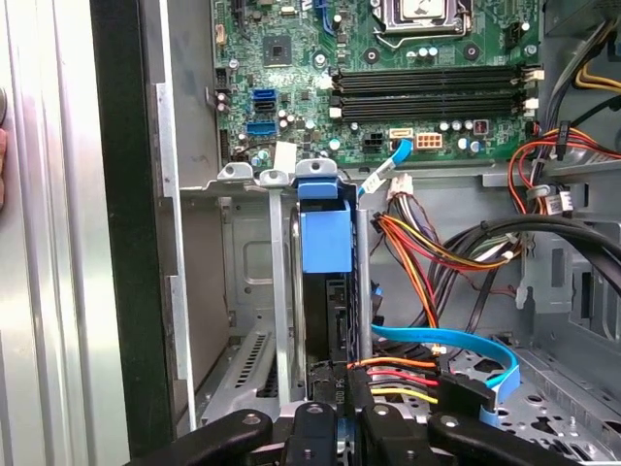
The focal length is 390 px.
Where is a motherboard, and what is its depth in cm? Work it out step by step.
Location: (337, 78)
Edges: (215, 84), (536, 84)
Span in pixels = 536 − 215 = 321 px
True span ≈ 24.4 cm
Depth = focal length × true span ÷ span in pixels = 390 × 24.4 ÷ 321 = 29.6 cm
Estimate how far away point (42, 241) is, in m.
0.34
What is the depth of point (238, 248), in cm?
33.2
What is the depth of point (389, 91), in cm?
29.6
